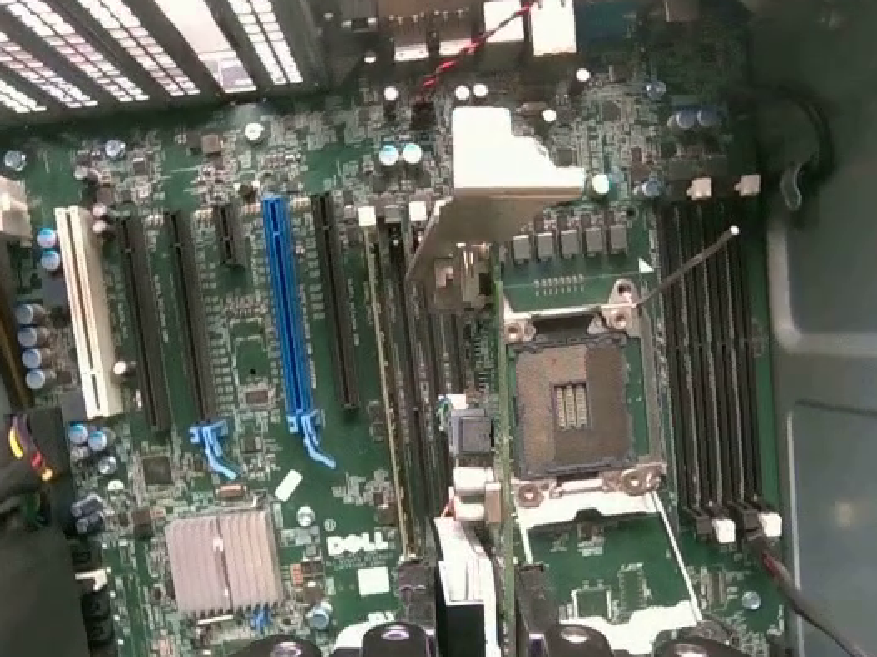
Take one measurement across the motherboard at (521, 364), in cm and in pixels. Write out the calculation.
Physical span ≈ 30.3 cm
Opposite edges: (69, 430), (766, 329)
Apparent span = sqrt((766 - 69)^2 + (430 - 329)^2) = 704 px
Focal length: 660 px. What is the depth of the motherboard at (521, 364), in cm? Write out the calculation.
Depth = focal length * physical span / apparent span = 660 * 30.3 / 704 = 28.4 cm
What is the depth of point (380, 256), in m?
0.272
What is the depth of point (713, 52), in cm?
27.6
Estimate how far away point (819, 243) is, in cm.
25.5
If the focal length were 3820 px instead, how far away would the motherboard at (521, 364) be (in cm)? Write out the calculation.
Depth = focal length * physical span / apparent span = 3820 * 30.3 / 704 = 164.4 cm
